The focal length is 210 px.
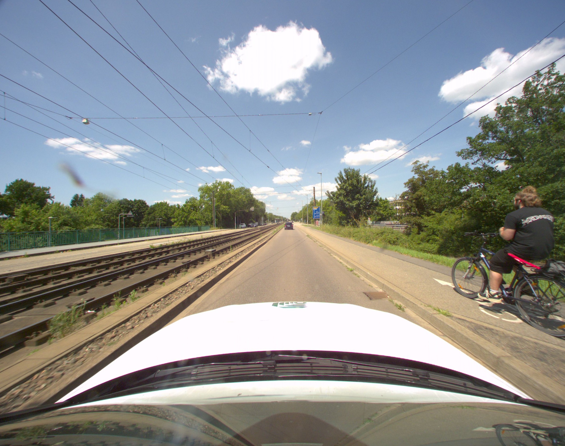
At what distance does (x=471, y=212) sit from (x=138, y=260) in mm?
20321

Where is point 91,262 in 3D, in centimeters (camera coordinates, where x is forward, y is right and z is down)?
(889, -820, 171)

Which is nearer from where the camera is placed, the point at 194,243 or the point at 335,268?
the point at 335,268

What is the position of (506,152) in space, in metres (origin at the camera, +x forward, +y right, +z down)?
(12.45, 12.95, -4.00)

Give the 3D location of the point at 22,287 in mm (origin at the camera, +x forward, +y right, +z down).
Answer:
(5351, -6676, 1638)

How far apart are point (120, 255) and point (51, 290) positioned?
6.35 meters

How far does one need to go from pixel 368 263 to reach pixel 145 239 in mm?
26993

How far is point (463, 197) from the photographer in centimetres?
1261

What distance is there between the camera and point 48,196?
70.3m

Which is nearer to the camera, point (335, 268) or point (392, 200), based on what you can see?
point (335, 268)

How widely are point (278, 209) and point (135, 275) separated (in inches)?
2162

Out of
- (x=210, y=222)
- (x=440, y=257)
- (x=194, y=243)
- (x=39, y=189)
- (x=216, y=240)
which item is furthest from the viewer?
(x=39, y=189)

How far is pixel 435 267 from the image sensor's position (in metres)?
5.78

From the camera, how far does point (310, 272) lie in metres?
6.52

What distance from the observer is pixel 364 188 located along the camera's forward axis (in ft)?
63.6

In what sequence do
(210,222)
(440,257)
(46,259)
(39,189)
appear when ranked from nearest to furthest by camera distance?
(440,257), (46,259), (210,222), (39,189)

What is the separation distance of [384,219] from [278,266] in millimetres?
53109

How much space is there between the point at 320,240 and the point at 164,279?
11126 mm

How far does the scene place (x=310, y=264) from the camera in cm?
774

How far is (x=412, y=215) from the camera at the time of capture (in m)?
27.5

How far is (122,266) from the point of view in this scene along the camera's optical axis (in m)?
8.23

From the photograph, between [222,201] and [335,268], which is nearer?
[335,268]

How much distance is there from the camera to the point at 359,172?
20039mm
